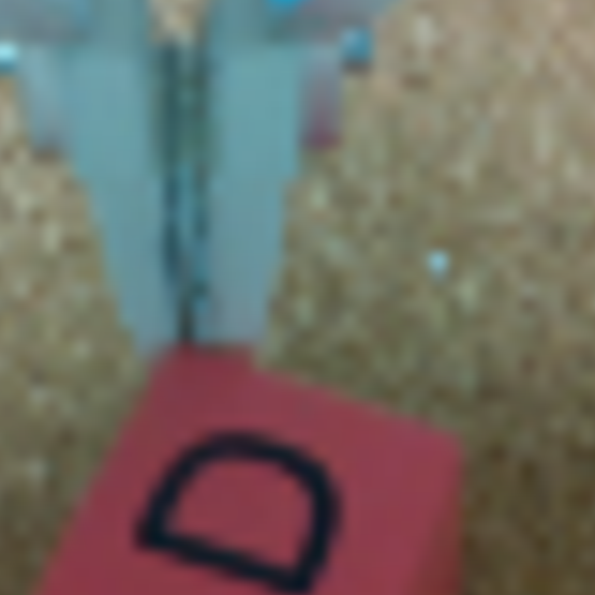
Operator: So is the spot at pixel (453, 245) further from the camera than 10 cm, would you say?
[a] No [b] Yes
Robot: [b]
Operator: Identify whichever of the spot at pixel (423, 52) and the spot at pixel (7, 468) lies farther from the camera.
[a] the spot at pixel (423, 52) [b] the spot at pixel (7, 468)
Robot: [a]
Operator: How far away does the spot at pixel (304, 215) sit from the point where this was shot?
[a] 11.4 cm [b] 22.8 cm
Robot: [b]
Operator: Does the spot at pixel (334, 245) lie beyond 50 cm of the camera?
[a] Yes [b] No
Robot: [b]
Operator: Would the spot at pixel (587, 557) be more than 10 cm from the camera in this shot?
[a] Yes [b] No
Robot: [a]
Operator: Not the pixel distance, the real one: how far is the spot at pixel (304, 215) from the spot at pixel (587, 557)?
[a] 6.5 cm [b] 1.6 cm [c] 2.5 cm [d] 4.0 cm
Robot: [a]
